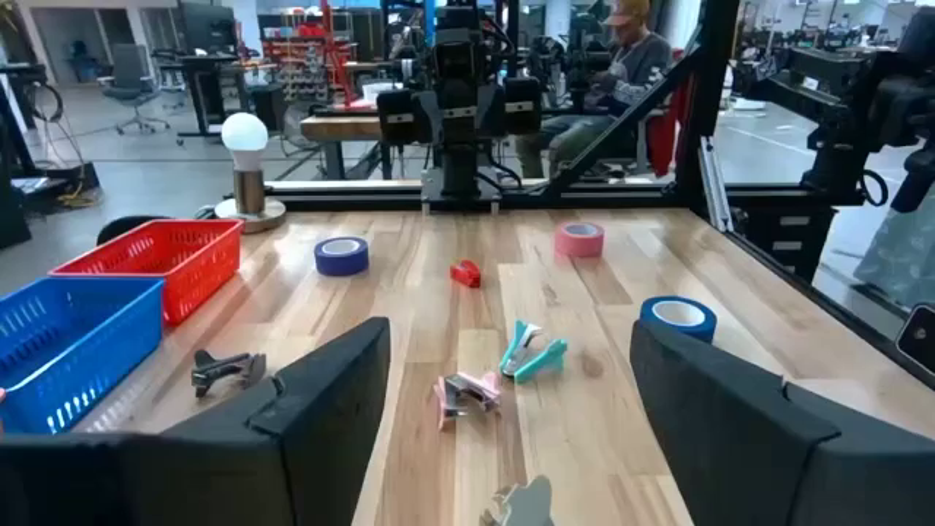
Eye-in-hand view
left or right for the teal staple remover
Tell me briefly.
Confirmed: right.
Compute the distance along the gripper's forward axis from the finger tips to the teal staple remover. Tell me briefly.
0.238 m along the approach axis.
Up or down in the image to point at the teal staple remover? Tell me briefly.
Down, as the camera sees it.
